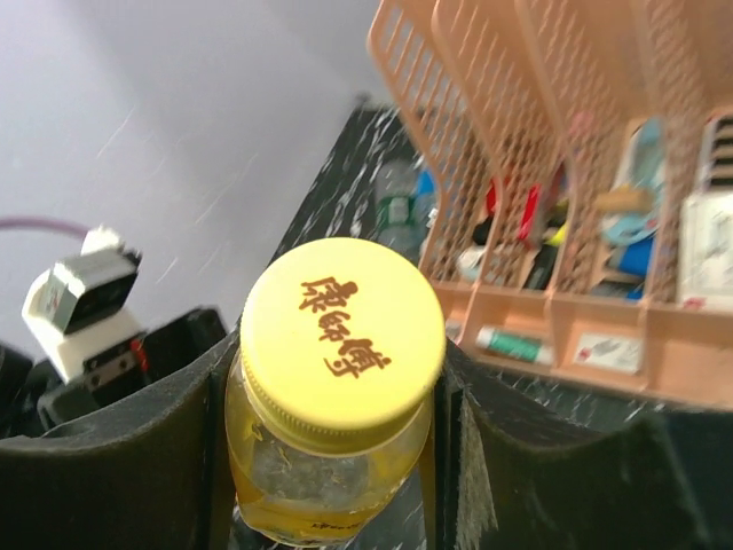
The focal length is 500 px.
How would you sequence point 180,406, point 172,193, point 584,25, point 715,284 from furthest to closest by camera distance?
point 172,193
point 584,25
point 715,284
point 180,406

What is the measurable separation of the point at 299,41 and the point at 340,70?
0.090 metres

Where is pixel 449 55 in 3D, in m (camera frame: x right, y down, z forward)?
(0.077, -0.203, 0.461)

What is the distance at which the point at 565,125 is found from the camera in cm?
46.6

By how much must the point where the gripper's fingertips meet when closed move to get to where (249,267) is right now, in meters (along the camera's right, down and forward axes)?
(-0.216, -0.033, 0.803)

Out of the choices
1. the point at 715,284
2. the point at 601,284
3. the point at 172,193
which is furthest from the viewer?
the point at 172,193

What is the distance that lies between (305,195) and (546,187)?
510mm

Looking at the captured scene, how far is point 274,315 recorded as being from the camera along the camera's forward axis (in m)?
0.093

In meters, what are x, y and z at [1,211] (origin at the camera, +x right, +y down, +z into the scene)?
(-0.513, -0.089, 0.689)

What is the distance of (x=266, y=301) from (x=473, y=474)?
0.048 meters

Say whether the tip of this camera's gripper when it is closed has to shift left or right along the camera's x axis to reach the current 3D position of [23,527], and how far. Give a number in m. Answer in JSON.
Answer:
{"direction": "left", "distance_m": 0.022}

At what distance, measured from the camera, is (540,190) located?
563mm

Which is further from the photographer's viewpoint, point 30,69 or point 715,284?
point 30,69

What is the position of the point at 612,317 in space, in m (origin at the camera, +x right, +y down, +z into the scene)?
(0.224, 0.039, 0.452)

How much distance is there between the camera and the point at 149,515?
6.5 centimetres

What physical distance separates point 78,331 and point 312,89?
74.5 centimetres

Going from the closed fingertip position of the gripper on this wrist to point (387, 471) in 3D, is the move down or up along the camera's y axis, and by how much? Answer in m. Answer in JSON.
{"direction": "down", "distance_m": 0.021}

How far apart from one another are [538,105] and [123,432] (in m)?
0.594

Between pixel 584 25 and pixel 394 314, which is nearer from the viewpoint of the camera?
pixel 394 314

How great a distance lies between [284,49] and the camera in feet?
2.866

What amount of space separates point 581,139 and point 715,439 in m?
0.524

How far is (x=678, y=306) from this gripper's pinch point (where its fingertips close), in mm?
355

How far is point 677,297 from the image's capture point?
43.4 centimetres

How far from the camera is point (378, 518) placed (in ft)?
1.875

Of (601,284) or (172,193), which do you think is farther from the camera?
(172,193)

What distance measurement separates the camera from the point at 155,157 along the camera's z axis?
79.4 centimetres

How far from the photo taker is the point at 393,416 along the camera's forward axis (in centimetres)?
8.5
